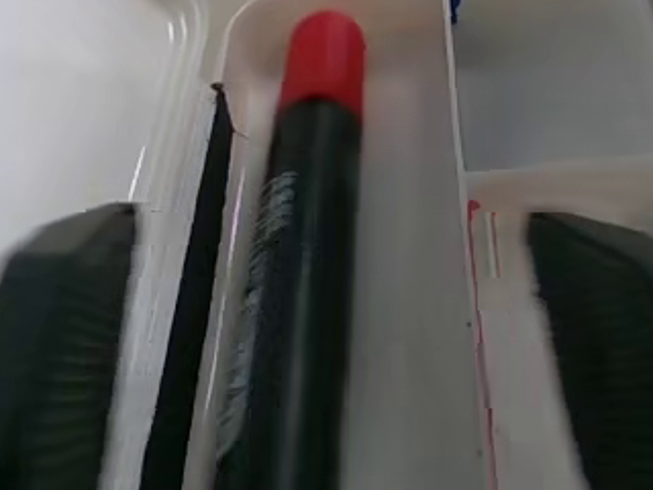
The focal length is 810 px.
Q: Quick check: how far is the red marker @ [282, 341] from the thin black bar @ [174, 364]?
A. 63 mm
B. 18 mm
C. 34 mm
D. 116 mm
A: B
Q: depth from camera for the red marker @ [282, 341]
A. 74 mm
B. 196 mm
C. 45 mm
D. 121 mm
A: D
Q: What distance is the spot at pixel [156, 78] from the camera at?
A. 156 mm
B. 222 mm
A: A
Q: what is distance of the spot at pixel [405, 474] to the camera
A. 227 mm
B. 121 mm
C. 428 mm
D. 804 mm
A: B
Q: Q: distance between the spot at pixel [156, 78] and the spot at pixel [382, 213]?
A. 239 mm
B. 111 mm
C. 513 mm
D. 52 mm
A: D
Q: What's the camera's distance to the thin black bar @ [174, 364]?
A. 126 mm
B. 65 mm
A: A
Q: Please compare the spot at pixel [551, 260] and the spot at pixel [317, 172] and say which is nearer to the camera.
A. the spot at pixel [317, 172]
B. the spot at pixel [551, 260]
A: B
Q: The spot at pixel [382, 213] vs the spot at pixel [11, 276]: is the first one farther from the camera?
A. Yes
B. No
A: A
